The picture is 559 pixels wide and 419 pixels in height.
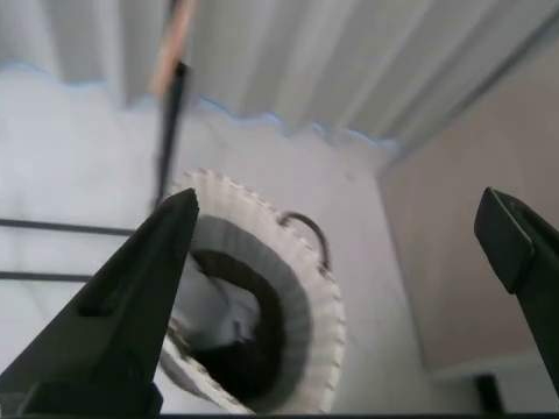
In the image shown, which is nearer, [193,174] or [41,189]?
[193,174]

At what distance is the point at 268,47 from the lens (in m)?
1.181

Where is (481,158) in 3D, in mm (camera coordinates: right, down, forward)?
(642, -162, 1143)

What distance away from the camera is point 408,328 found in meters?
1.289

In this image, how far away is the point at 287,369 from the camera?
0.892m

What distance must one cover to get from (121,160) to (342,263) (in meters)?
0.813

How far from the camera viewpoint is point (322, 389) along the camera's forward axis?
69.5cm

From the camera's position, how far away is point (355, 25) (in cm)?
110.3

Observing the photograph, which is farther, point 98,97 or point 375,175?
point 375,175

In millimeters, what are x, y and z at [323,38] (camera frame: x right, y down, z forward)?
(135, -524, 1141)

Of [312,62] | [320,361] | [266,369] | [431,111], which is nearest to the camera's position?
[320,361]

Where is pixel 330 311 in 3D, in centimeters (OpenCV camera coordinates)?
(10.5, 21.0, 77.0)

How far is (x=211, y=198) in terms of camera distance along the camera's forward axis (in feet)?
2.836

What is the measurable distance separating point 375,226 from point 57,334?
1410mm

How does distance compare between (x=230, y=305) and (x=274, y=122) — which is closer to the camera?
(x=230, y=305)

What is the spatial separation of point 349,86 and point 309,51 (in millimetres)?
212

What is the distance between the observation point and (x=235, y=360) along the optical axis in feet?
3.378

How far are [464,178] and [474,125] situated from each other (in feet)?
0.585

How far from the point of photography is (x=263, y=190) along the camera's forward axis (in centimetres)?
136.0

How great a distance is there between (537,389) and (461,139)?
82.0 cm

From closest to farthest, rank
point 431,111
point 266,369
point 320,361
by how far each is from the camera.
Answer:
point 320,361
point 266,369
point 431,111

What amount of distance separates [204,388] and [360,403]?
0.676 m

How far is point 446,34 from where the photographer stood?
114.6 cm
